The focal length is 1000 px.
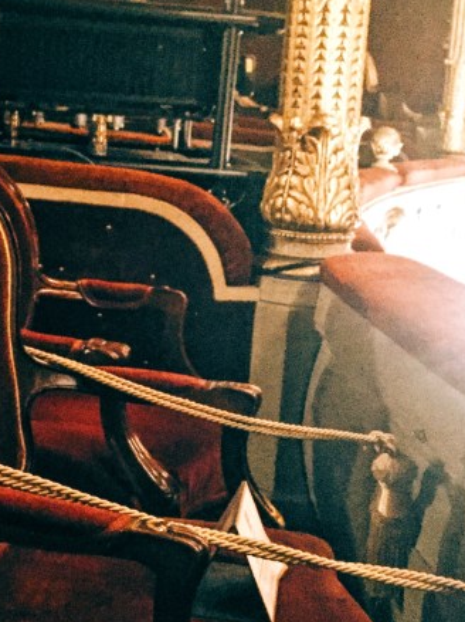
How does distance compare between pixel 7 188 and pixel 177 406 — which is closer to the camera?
pixel 177 406

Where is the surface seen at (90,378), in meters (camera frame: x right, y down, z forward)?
(-0.27, 0.13, 1.89)

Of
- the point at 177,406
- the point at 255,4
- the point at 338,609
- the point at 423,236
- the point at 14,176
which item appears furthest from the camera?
the point at 255,4

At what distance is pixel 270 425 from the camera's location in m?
1.89

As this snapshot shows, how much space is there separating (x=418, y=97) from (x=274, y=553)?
1293cm

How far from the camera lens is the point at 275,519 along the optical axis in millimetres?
1972

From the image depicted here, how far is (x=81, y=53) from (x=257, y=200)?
2.75ft

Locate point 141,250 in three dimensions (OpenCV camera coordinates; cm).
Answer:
(-27, -18, 296)

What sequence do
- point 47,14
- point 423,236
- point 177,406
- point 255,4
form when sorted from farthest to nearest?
point 255,4, point 423,236, point 47,14, point 177,406

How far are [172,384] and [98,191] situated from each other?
41.7 inches

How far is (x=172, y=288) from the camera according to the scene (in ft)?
9.00

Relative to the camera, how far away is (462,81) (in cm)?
769

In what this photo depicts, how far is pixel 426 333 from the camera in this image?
6.38 ft

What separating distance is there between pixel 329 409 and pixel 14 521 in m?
1.59

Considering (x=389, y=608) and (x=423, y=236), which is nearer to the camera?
(x=389, y=608)

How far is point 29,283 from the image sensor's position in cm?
232

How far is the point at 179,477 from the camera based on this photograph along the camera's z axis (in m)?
2.09

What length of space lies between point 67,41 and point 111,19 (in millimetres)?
195

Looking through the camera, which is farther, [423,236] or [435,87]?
[435,87]

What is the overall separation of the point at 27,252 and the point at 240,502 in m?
1.12

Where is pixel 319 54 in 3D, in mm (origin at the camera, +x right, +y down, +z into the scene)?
(275, -819, 3260)

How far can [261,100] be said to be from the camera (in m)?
8.28

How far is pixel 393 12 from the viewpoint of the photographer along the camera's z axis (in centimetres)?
1351
